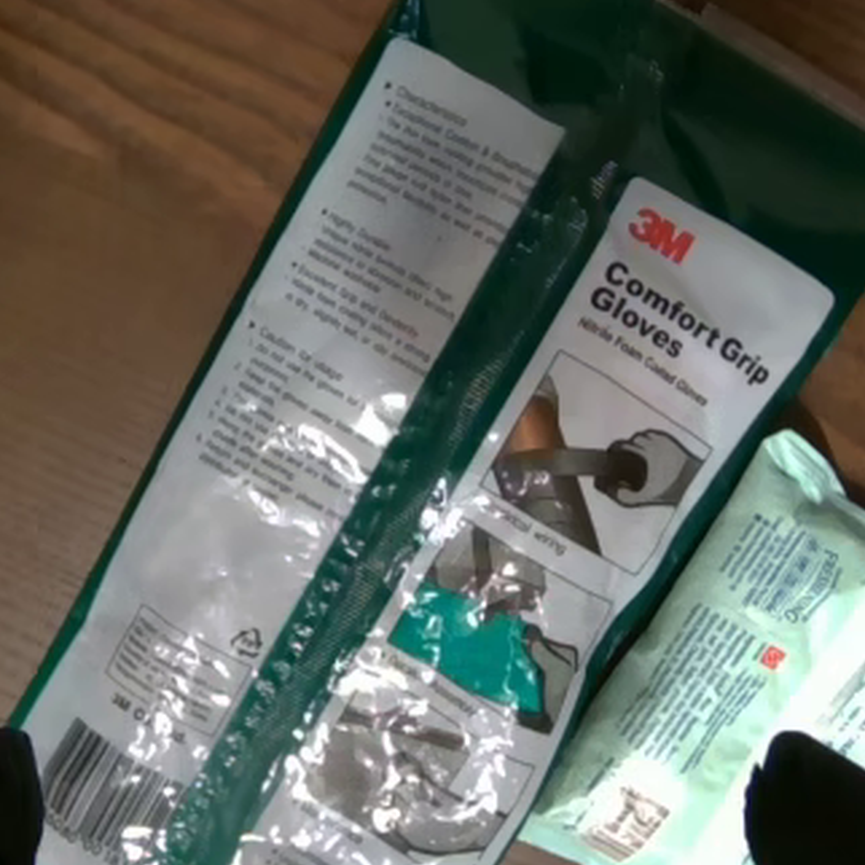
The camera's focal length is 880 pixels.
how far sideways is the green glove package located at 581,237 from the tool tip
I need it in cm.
Right: 4.7 centimetres.

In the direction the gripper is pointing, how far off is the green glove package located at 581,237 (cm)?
About 14.4 centimetres.

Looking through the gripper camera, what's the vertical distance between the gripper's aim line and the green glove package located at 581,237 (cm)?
Up: 3.0 centimetres.

